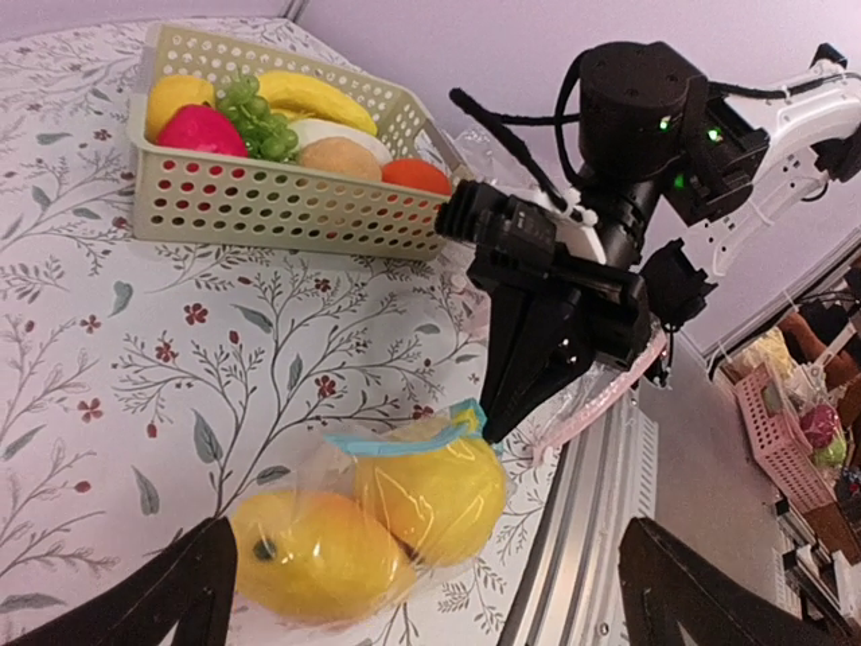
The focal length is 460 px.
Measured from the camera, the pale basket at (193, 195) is 25.7 centimeters away.
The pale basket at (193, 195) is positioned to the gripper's left.
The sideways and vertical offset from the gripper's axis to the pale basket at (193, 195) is 14.8 centimeters left and 4.5 centimeters up.
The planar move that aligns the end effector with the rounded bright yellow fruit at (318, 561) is 3.6 centimeters left and 4.2 centimeters down.
